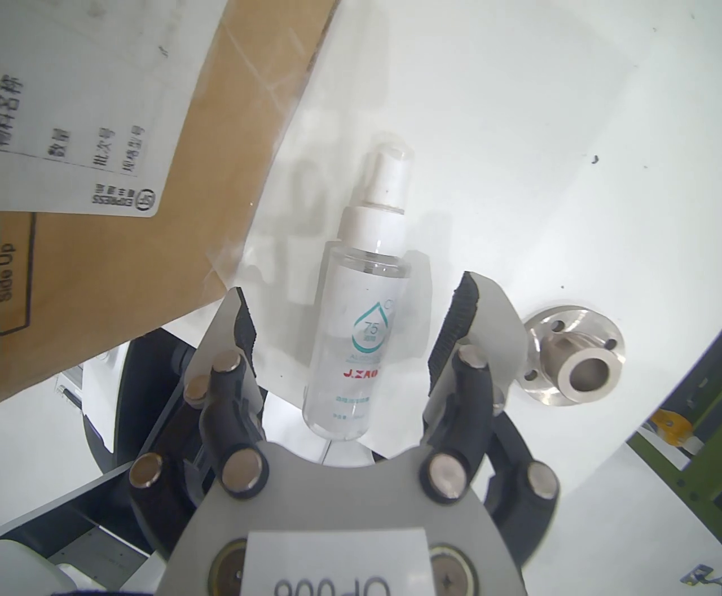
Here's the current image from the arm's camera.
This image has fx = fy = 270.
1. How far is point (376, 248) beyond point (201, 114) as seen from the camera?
The offset in depth of point (376, 248) relative to point (201, 114) is 3.8 cm.
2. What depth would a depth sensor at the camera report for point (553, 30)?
From where the picture was taken, point (553, 30) is about 11.1 cm away.
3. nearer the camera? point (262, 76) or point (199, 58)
Between point (199, 58) and point (262, 76), the nearer to the camera turns out to be point (199, 58).
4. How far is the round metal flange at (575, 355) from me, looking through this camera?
Seen from the camera, the round metal flange at (575, 355) lies at a depth of 12.1 cm.
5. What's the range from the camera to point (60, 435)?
Looking through the camera, point (60, 435) is about 115.3 cm away.
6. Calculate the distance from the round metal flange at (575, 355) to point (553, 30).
The round metal flange at (575, 355) and point (553, 30) are 15.3 cm apart.
